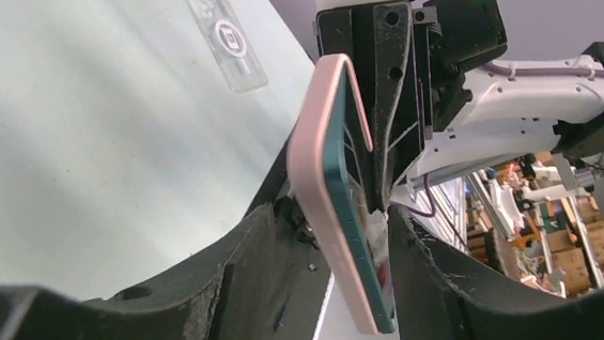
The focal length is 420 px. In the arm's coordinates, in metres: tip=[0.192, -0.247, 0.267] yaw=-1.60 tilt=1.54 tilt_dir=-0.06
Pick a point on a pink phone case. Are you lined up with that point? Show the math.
Pink phone case: at (305, 147)
Going straight down, the gripper lands at: (22, 334)
Offset right in the picture ≈ -0.016 m (measured in the arm's xy plane; from this camera angle, the point appears right of the landing spot)
Offset up in the picture ≈ 0.021 m
Picture right, in the arm's axes = (cos(yaw), sin(yaw)) = (cos(-1.60), sin(-1.60)) = (-0.029, -1.000)
Picture up, in the arm's axes = (-sin(yaw), cos(yaw)) = (1.000, -0.029)
Move = offset right × picture right + offset up × picture up = -0.016 × (-0.029, -1.000) + 0.021 × (1.000, -0.029) = (0.021, 0.015) m
New position = tip + move = (0.192, -0.247) + (0.021, 0.015) = (0.213, -0.232) m
Distance to move = √(0.021² + 0.015²) = 0.026 m
Lined up (within 0.02 m)? 0.026 ≥ 0.02, so no
